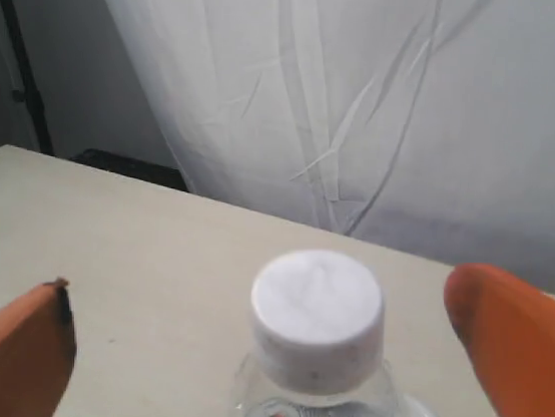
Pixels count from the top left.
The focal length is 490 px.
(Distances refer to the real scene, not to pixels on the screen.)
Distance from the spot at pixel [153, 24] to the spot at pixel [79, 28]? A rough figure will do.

37 centimetres

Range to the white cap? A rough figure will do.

13 centimetres

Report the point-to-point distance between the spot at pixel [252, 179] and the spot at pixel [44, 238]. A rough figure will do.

27 centimetres

